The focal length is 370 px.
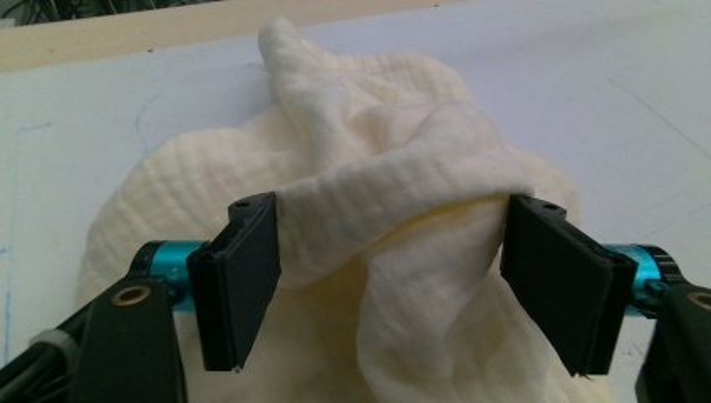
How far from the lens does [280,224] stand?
0.10 meters

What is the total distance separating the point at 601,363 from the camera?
6.9 centimetres

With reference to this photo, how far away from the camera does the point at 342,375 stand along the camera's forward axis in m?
0.13

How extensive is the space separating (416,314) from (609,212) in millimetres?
147

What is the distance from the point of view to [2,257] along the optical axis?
5.47 inches

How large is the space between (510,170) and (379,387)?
0.06 metres

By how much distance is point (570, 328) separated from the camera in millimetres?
73

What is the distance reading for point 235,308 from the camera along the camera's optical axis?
0.07 metres

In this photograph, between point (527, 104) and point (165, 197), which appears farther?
point (527, 104)

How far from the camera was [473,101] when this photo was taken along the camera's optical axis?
215mm

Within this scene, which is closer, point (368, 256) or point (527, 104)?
point (368, 256)

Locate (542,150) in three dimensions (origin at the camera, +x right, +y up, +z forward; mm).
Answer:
(102, 28, 198)

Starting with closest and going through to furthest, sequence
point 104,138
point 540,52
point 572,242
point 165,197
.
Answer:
point 572,242 → point 165,197 → point 104,138 → point 540,52

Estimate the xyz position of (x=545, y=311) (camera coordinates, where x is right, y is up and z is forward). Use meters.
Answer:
(0.042, -0.024, 0.080)

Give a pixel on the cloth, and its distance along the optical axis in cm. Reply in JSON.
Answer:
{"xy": [378, 252], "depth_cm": 9.0}

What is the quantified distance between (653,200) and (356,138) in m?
0.17

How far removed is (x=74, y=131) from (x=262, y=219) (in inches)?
5.98

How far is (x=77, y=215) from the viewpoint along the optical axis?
0.15m
